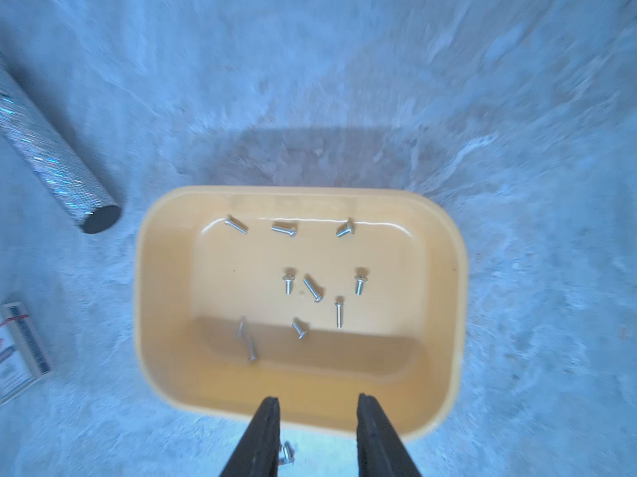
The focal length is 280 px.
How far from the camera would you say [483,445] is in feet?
0.789

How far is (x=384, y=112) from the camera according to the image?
0.832 ft

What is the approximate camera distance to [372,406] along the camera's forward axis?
0.282ft

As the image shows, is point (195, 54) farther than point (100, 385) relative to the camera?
No

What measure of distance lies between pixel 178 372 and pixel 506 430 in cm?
28.8

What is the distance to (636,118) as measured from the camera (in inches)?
8.68

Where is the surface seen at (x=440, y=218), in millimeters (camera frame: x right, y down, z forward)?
(79, -11, 182)

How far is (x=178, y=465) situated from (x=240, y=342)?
0.150 metres

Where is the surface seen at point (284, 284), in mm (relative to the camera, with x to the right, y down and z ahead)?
(-32, 42, 267)

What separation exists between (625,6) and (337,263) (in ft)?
0.946

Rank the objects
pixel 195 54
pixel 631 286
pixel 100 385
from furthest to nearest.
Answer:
pixel 100 385 → pixel 195 54 → pixel 631 286

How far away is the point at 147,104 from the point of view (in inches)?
11.64

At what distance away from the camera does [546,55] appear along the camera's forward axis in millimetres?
231

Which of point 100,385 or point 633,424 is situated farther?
point 100,385

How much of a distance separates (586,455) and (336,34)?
39.8 centimetres

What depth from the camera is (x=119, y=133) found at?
0.302 m

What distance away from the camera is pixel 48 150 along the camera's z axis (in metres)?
0.277

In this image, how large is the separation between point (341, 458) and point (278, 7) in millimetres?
401

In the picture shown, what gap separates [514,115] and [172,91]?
31.7 centimetres

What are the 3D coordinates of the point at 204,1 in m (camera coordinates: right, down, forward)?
(-0.112, -0.217, 0.284)

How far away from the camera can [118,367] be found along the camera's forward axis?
306 millimetres

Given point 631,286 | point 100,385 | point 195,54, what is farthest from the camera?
point 100,385
